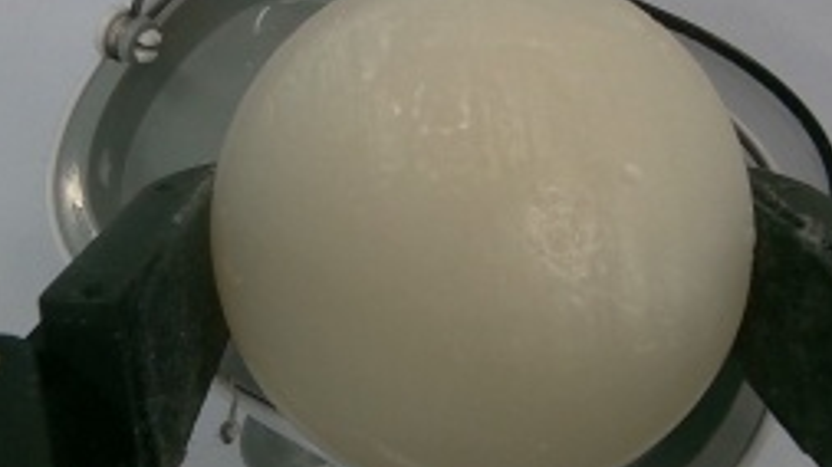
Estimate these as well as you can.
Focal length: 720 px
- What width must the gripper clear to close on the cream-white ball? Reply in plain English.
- Side to side, the width of the cream-white ball is about 6.2 centimetres.
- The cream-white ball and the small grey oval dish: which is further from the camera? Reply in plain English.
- Given the cream-white ball and the small grey oval dish, the farther one from the lens is the small grey oval dish.
